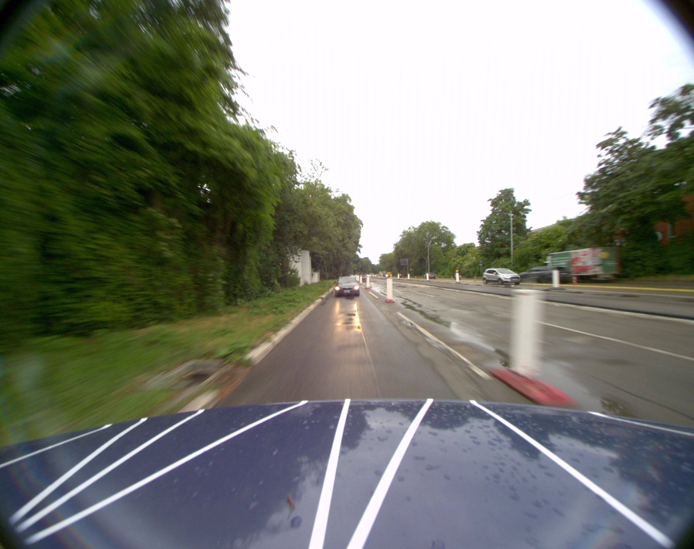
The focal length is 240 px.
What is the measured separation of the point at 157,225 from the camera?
18.8 ft

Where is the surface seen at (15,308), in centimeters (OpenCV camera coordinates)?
(-570, 54, 417)

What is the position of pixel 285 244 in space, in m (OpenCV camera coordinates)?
(-5.38, -2.77, 20.73)

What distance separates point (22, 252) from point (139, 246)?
1791 mm

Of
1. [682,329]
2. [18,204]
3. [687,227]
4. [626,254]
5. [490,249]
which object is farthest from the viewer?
[490,249]

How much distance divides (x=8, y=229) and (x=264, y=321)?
533cm

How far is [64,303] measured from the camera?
5.01 metres

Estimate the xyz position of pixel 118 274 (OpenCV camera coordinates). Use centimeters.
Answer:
(-524, -7, 555)

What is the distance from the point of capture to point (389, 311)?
11.4m

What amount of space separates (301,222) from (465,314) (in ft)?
59.8

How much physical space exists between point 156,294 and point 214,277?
6.92 feet

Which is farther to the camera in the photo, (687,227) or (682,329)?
(687,227)

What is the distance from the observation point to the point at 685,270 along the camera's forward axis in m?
17.7

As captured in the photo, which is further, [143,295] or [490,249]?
[490,249]

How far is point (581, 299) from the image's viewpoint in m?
12.1

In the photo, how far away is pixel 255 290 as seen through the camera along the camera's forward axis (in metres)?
12.7

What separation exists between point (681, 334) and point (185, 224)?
13.1 meters

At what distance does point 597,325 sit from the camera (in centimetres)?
718

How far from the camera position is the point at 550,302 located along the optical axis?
11.8 meters

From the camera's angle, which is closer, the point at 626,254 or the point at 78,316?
the point at 78,316

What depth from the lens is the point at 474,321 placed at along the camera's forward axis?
8.56 m

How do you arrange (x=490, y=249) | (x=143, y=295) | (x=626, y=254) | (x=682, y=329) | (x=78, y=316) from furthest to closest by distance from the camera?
(x=490, y=249) → (x=626, y=254) → (x=682, y=329) → (x=143, y=295) → (x=78, y=316)

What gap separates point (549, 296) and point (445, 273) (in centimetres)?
5225
